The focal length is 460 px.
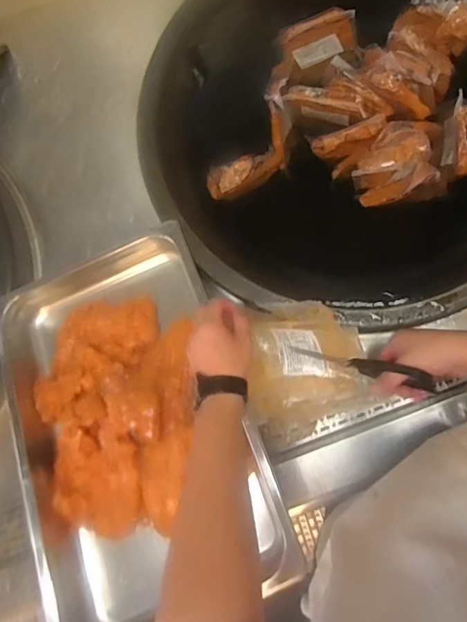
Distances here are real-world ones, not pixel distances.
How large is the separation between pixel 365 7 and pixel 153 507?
977 millimetres

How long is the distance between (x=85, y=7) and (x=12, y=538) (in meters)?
1.01

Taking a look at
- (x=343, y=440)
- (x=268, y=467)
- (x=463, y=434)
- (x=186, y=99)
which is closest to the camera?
(x=463, y=434)

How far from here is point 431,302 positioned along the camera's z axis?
2.247 feet

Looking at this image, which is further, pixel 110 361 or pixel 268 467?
pixel 110 361

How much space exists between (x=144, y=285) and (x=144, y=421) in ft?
0.76

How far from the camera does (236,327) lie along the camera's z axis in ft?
2.00

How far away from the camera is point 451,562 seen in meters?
0.36

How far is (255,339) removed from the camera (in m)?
0.76

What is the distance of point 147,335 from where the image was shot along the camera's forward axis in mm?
782

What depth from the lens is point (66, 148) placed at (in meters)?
0.90

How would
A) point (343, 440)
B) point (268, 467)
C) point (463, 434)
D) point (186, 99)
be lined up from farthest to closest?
point (186, 99) → point (343, 440) → point (268, 467) → point (463, 434)

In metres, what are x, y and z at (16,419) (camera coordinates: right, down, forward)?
(-0.311, 0.151, 0.767)

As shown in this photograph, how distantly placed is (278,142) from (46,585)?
737 millimetres

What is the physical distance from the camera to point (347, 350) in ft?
2.25

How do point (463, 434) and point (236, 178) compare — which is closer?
point (463, 434)

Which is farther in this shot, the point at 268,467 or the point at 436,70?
the point at 436,70

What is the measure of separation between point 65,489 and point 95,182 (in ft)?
1.67

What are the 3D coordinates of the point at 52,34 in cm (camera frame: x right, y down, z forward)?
(-37.8, -58.1, 95.0)

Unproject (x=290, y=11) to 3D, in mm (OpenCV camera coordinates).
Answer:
(117, -625, 875)

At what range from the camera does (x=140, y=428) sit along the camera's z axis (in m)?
0.71

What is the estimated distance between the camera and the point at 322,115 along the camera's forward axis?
2.649 feet

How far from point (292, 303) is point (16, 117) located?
0.68m
